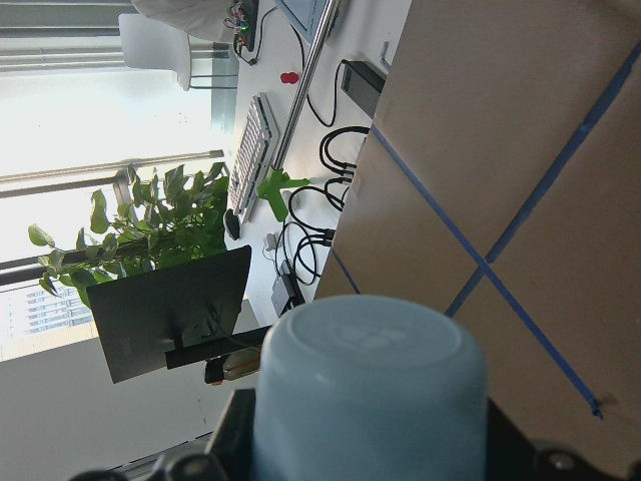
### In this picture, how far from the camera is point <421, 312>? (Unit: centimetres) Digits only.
13.4

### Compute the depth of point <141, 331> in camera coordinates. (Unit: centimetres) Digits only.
100.7

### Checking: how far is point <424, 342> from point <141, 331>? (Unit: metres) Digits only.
0.998

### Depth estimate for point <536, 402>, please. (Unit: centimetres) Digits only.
44.6

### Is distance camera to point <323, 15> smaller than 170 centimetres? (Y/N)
Y

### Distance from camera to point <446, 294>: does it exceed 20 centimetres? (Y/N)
Y

